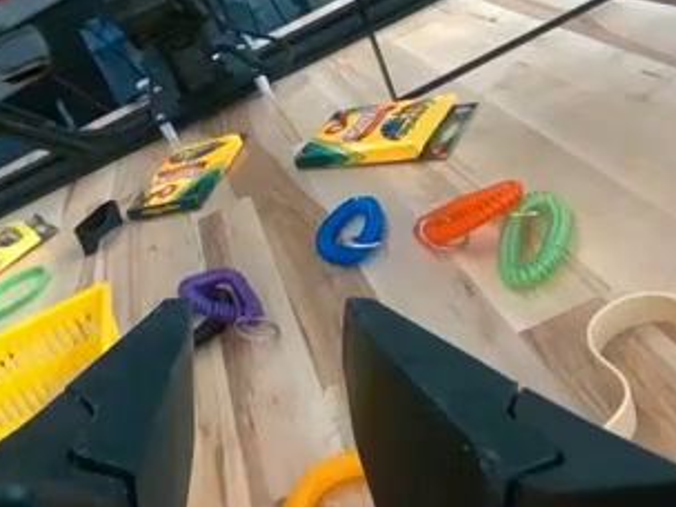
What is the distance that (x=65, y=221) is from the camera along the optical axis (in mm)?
638

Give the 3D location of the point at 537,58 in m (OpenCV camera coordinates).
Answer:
(0.140, -0.140, 0.535)

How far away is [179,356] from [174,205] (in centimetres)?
48.8

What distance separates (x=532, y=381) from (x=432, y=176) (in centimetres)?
18.4

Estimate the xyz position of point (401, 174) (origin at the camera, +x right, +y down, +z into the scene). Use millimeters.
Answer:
(39, -52, 476)

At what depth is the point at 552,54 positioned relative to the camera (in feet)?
1.746

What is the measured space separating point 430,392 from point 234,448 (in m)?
0.269

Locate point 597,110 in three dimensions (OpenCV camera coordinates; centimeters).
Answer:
(15.1, -8.6, 45.0)

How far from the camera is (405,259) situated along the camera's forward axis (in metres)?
0.399

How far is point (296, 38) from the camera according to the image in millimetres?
767

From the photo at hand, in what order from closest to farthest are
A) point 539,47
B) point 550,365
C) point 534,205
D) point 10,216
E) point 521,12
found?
point 550,365 → point 534,205 → point 539,47 → point 521,12 → point 10,216

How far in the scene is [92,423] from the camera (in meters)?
0.065

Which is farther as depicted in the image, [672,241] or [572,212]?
[572,212]

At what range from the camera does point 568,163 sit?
1.364 ft

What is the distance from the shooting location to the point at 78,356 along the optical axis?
1.262 ft

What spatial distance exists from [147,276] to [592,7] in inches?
15.40

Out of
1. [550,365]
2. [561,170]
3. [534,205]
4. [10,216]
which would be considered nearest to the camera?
[550,365]

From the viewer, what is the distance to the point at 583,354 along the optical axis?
1.003 feet

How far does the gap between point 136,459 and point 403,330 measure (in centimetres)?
4.3

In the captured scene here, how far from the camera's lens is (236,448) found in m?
0.329

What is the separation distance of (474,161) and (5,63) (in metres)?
0.285

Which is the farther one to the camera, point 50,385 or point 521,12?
point 521,12
